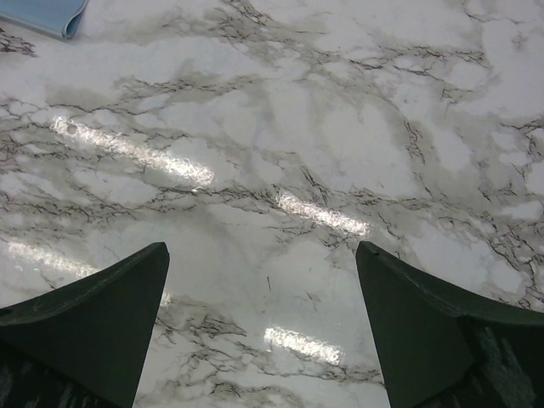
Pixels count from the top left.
Q1. how much deeper in the frame is the spot at pixel (405,137) than the spot at pixel (154,252)
(Unit: millimeters) Use a full sentence.
A1. Seen from the camera, the spot at pixel (405,137) lies further off than the spot at pixel (154,252) by about 168 millimetres.

Q2. Given the spot at pixel (129,333) and the spot at pixel (182,82), return the one closer to the camera. Use a full sentence.
A2. In the depth comparison of the spot at pixel (129,333) and the spot at pixel (182,82), the closer one is the spot at pixel (129,333).

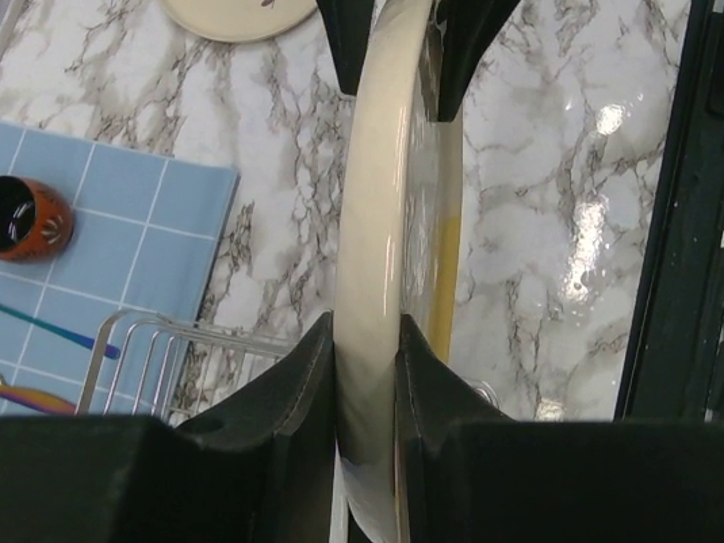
Q3. Given the spot at pixel (19,194) and the spot at pixel (585,470), return the one closer to the camera. Use a full sentence.
A3. In the depth comparison of the spot at pixel (19,194) and the spot at pixel (585,470), the closer one is the spot at pixel (585,470).

